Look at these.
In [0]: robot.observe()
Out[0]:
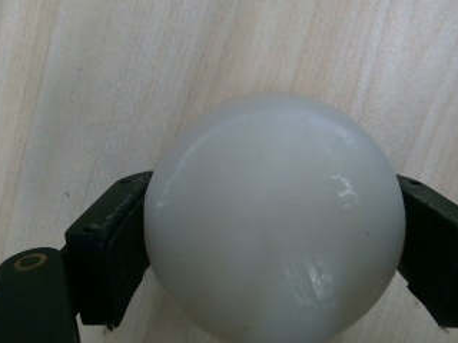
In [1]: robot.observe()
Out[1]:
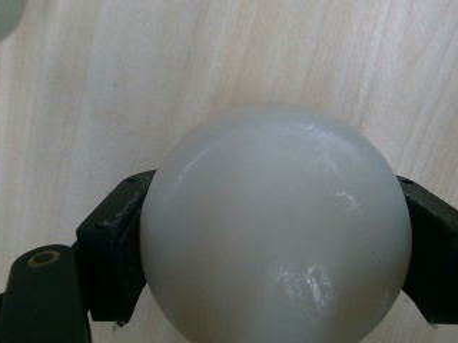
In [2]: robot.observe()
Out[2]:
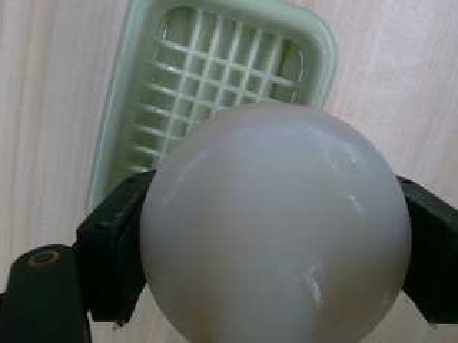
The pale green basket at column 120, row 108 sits 13.0 cm from the camera.
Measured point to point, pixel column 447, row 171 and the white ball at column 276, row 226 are 13.7 cm apart.
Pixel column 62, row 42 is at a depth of 15.4 cm.
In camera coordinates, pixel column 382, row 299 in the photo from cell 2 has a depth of 7.2 cm.
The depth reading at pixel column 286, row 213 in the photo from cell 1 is 6.7 cm.
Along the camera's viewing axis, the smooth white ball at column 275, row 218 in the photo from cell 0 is 6.7 cm out.
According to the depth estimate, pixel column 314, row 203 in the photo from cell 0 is 6.7 cm from the camera.
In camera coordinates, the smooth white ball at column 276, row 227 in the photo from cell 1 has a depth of 6.7 cm.
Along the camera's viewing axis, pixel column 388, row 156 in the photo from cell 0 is 10.4 cm out.
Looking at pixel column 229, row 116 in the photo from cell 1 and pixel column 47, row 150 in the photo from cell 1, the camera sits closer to pixel column 229, row 116 in the photo from cell 1.
